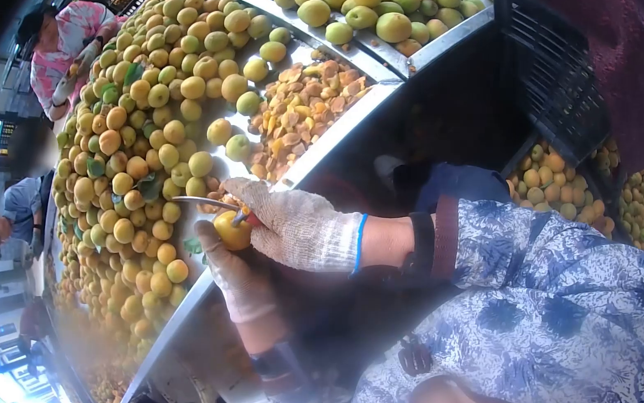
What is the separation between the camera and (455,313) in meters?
0.220

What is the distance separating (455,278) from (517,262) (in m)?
0.067

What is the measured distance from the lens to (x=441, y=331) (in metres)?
0.217

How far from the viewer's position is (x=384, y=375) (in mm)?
218

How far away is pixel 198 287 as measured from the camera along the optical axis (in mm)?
383

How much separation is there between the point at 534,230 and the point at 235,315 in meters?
0.330

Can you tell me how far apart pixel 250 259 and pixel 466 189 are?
0.895ft

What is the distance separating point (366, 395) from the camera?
212mm

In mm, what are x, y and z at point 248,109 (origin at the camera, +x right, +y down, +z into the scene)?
(-125, -156, 397)

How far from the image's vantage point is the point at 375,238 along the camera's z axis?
0.227 metres

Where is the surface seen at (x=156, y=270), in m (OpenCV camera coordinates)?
(-0.347, 0.133, 0.429)

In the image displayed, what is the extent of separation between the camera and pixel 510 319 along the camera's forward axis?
0.159 metres

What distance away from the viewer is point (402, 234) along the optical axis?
0.225 metres

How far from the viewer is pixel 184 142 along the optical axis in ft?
1.369

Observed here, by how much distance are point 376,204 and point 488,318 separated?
0.483 meters

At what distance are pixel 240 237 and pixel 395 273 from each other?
176 mm

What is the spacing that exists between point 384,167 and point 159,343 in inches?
28.81

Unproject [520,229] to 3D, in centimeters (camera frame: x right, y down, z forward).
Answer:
(18.7, 2.2, 18.5)
